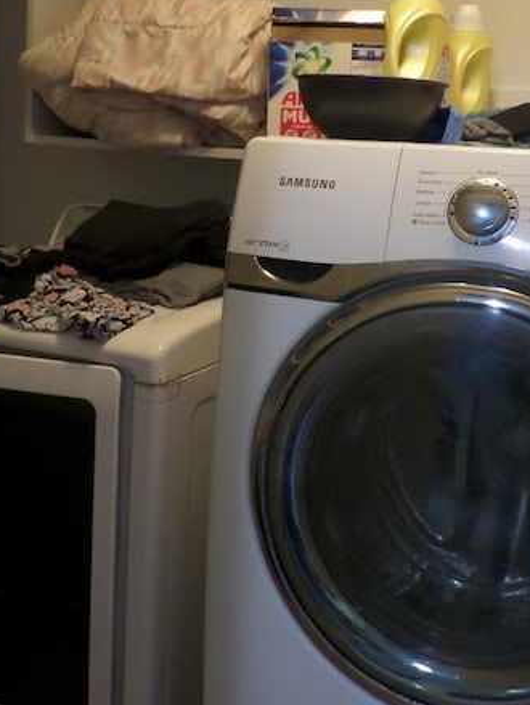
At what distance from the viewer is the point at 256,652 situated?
1243 millimetres

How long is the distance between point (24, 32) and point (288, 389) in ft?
4.73

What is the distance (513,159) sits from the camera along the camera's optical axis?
1.07 meters

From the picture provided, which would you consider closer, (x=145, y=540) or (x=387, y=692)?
(x=387, y=692)

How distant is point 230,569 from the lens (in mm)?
1236

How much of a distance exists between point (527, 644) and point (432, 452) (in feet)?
0.79

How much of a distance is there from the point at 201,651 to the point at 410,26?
1066 mm

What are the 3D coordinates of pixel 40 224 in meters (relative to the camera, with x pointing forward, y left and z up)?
(2.26, 0.54, 0.31)

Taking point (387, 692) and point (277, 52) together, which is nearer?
point (387, 692)

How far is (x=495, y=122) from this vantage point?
147cm

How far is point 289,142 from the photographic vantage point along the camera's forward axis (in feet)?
3.81

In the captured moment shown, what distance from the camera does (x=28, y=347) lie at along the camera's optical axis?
142 cm

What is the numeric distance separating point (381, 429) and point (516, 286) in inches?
10.4

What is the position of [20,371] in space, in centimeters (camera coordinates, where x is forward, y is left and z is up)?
(140, 36, -3)

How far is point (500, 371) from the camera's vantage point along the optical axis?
1.11 m

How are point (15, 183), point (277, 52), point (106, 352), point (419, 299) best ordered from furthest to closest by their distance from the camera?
point (15, 183) > point (277, 52) > point (106, 352) > point (419, 299)

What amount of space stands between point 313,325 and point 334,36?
0.73 m

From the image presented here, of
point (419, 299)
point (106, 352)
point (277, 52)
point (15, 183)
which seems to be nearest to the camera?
point (419, 299)

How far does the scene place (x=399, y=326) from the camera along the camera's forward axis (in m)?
1.10

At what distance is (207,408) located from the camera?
4.84ft

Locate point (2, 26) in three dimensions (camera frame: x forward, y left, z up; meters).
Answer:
(2.20, 0.63, 0.78)

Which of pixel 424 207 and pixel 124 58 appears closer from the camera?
pixel 424 207

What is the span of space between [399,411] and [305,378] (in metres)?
0.13
